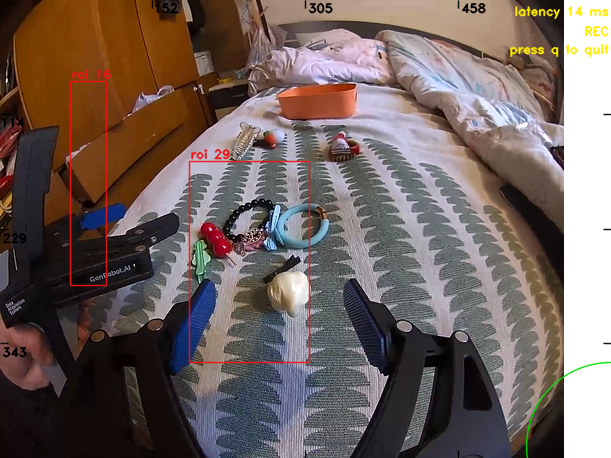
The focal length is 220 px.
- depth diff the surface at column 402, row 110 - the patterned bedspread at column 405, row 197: 27 cm
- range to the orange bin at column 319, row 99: 44 cm
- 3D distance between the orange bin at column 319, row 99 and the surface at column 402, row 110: 28 cm
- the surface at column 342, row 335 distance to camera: 15 cm
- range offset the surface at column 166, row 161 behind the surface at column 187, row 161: 67 cm
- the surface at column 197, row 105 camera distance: 143 cm
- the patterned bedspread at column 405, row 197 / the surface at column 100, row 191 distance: 98 cm
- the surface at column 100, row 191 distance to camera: 66 cm
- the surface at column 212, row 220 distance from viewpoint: 28 cm
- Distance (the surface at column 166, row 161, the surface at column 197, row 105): 67 cm
